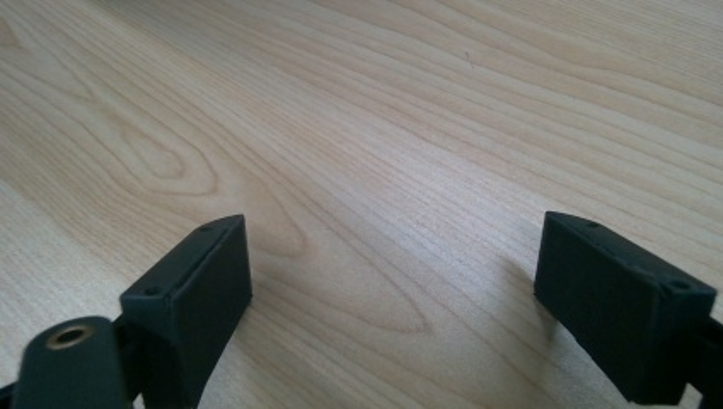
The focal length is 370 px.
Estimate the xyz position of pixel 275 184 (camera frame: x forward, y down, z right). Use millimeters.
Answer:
(164, -9, -38)

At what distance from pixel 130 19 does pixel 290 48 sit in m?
0.10

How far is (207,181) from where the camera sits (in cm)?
16.5

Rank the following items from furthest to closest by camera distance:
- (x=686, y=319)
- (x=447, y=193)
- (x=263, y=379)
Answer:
1. (x=447, y=193)
2. (x=263, y=379)
3. (x=686, y=319)

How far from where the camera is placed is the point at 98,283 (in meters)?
0.15

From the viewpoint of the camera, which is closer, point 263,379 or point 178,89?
point 263,379

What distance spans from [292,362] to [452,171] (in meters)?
0.10

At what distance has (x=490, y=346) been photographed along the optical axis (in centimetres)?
13.4

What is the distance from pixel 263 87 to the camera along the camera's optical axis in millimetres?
187

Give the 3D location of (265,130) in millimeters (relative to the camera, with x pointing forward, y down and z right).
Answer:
(176, -35, -45)

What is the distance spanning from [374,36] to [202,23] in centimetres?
9.8

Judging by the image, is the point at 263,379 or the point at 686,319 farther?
the point at 263,379

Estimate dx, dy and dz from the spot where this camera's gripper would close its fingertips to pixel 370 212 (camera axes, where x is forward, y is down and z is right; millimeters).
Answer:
(45, -3, -5)

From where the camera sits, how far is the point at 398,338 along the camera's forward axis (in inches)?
5.36

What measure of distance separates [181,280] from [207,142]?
0.12 m

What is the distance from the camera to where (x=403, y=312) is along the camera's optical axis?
14.0 centimetres

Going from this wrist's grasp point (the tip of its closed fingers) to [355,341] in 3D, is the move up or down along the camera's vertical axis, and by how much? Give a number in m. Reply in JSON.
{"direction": "down", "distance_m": 0.044}

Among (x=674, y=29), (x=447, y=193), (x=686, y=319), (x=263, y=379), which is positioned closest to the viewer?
(x=686, y=319)

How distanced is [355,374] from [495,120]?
128mm

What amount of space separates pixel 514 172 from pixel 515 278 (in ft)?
0.16

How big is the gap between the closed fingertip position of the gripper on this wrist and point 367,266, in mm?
40

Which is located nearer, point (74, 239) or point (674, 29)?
point (74, 239)

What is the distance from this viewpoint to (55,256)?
5.99 inches

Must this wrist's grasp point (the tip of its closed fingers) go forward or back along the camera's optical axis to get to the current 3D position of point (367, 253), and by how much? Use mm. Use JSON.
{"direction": "forward", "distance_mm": 37}

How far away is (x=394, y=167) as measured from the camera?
0.17 metres

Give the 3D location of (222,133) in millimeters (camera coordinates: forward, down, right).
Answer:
(176, -34, -66)

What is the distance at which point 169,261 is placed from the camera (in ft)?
0.24
